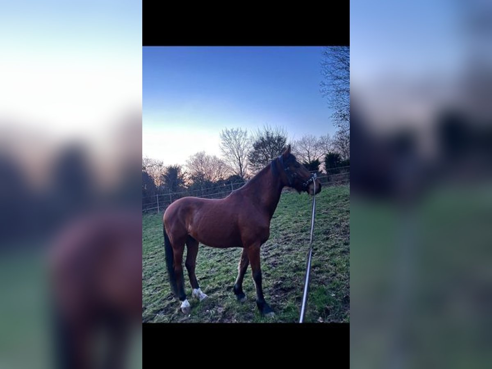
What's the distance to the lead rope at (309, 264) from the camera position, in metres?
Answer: 4.214
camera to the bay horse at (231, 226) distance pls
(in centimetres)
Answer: 424.4
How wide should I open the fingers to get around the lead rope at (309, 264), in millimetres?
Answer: 24
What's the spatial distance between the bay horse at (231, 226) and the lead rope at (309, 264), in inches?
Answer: 41.9
